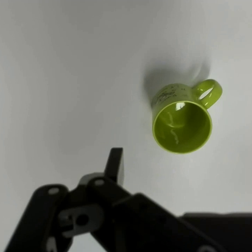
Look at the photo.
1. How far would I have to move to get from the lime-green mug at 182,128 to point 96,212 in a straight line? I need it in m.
Somewhere around 0.343 m.
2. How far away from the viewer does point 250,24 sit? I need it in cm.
Estimated at 38.0 cm.
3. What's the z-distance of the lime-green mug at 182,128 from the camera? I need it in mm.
It's roughly 438 mm from the lens.
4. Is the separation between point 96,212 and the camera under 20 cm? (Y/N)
Y
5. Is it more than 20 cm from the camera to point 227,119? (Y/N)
Y
